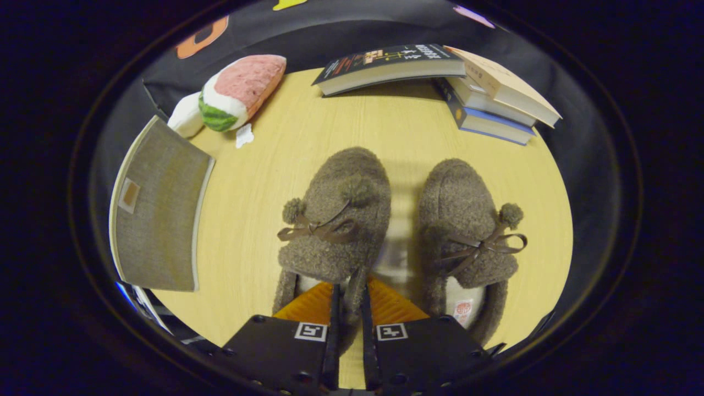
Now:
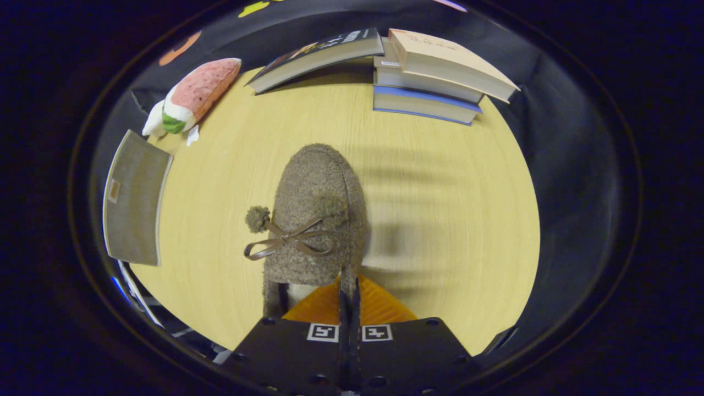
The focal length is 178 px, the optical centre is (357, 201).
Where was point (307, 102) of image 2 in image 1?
[393, 112]
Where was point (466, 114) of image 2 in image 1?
[524, 136]
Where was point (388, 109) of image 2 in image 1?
[470, 129]
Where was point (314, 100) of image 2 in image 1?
[400, 111]
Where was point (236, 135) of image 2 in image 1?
[313, 138]
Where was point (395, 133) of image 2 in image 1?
[483, 152]
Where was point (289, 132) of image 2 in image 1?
[389, 141]
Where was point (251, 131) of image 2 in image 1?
[335, 135]
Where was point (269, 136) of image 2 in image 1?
[366, 143]
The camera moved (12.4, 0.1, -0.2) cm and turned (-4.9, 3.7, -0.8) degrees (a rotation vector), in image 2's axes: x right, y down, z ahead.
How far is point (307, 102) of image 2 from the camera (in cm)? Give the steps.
Match in image 1: (393, 112)
Lens distortion: too large to triangulate
Depth by eye ≈ 23.3 cm
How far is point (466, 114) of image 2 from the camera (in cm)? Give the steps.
Match in image 1: (524, 136)
Lens distortion: too large to triangulate
Depth by eye ≈ 18.8 cm
